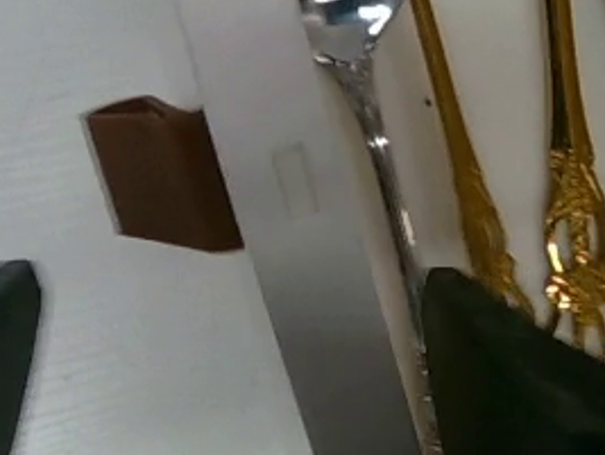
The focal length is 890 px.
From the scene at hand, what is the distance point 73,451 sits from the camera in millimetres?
264

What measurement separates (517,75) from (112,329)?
5.43 inches

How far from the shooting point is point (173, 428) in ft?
0.889

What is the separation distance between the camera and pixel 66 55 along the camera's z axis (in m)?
0.234

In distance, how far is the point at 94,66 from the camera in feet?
0.776

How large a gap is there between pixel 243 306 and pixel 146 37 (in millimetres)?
84

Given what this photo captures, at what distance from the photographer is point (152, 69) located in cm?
24.1

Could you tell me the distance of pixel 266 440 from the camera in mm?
280

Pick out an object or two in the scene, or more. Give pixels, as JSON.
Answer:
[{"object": "extra gold stem", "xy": [560, 78]}]

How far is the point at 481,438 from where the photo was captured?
11.0cm

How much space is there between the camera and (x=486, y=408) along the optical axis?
0.107 metres

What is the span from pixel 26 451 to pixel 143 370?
4.2cm

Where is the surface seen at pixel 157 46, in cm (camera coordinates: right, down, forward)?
(-4.0, -5.0, 23.9)

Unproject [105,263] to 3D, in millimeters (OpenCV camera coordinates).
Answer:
(-56, 10, 252)
